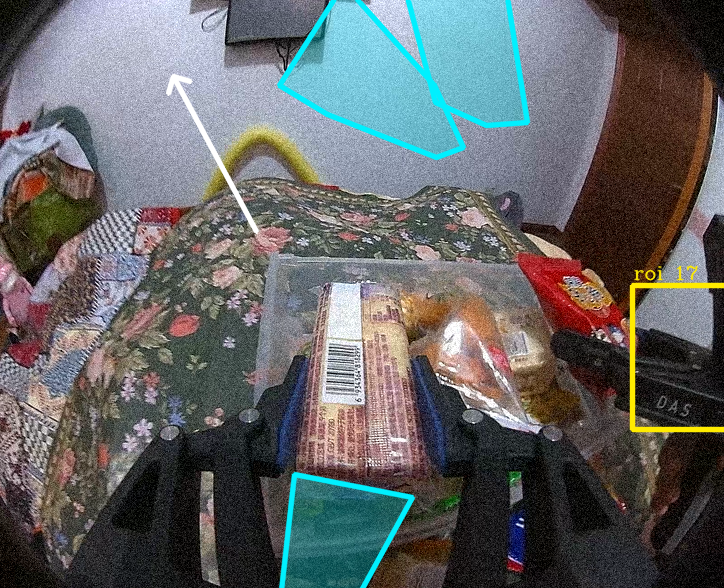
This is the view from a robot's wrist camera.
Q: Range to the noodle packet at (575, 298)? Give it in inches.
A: approx. 5 inches
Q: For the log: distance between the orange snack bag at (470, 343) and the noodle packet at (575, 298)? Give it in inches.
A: approx. 3 inches
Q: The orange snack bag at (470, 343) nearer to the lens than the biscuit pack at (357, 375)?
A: no
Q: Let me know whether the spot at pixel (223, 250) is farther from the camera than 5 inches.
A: yes
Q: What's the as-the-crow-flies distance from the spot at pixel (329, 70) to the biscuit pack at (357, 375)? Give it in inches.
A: approx. 49 inches
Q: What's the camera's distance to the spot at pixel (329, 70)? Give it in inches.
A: approx. 35 inches
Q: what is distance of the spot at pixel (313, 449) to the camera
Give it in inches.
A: approx. 3 inches
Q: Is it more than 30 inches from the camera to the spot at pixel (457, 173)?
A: yes
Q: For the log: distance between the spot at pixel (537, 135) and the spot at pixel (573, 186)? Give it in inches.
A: approx. 24 inches
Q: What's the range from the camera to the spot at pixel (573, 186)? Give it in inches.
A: approx. 60 inches
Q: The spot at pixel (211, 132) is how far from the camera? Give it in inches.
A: approx. 37 inches
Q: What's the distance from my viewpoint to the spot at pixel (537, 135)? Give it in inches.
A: approx. 49 inches
